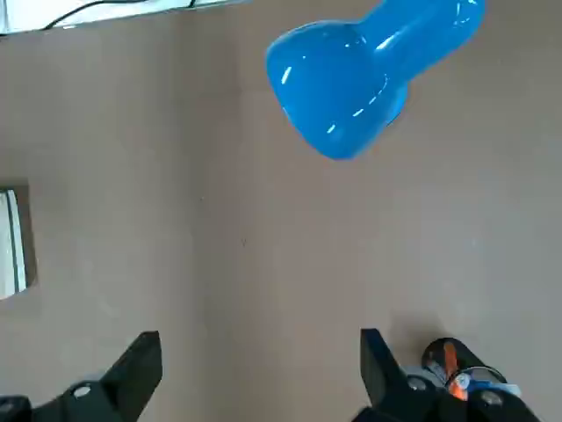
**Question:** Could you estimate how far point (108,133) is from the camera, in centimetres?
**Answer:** Point (108,133) lies at roughly 55.4 centimetres from the camera.

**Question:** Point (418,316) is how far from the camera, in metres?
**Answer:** In camera coordinates, point (418,316) has a depth of 0.554 metres.

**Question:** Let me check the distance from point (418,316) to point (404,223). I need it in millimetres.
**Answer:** The Euclidean distance from point (418,316) to point (404,223) measures 154 millimetres.

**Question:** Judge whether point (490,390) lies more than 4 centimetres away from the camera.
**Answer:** yes

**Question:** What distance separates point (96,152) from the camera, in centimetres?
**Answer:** Seen from the camera, point (96,152) lies at a depth of 55.6 centimetres.

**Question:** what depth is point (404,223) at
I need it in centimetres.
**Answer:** Seen from the camera, point (404,223) lies at a depth of 54.5 centimetres.

